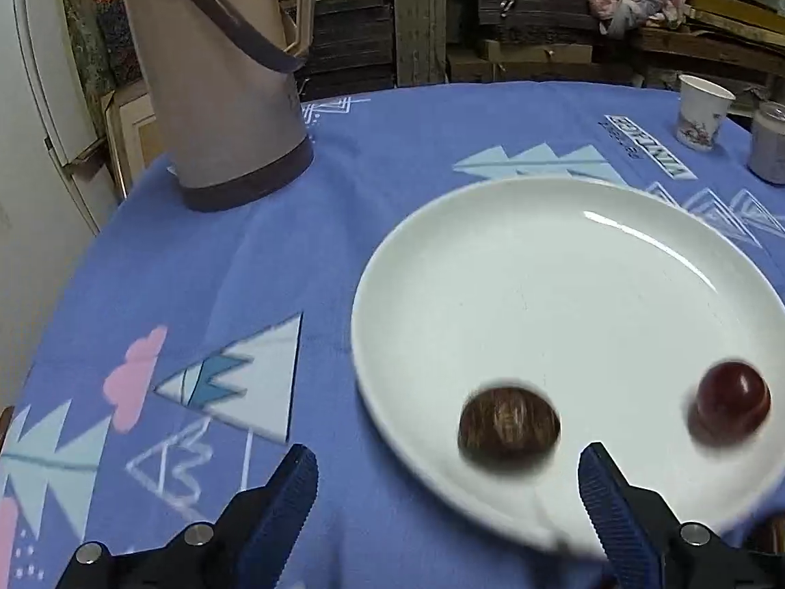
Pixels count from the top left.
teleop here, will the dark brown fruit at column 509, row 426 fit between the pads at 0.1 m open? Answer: yes
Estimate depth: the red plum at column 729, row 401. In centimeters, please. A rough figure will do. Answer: around 16 cm
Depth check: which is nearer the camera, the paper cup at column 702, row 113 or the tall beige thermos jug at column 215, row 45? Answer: the tall beige thermos jug
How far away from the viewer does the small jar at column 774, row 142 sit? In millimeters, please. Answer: around 332 mm
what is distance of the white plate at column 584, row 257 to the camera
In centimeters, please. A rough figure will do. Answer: around 27 cm
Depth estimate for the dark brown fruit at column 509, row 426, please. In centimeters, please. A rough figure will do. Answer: around 17 cm
